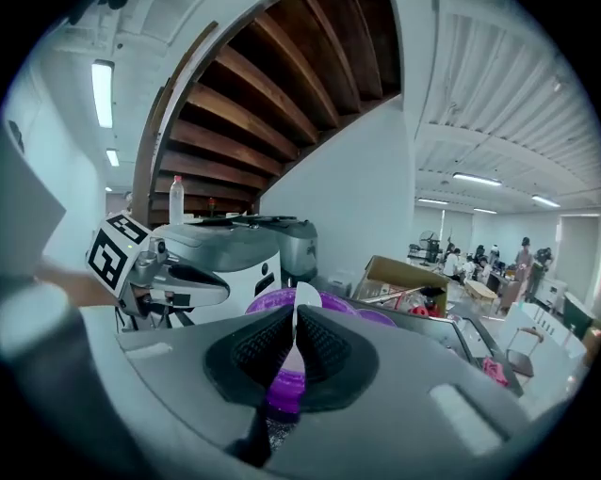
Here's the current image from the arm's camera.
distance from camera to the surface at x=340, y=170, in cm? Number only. 129.1
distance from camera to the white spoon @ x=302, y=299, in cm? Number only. 12.7
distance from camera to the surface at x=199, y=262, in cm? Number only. 36.3
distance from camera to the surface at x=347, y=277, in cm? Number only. 110.5
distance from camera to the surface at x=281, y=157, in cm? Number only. 137.2
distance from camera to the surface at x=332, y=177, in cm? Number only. 134.0
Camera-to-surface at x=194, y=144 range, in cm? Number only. 71.9
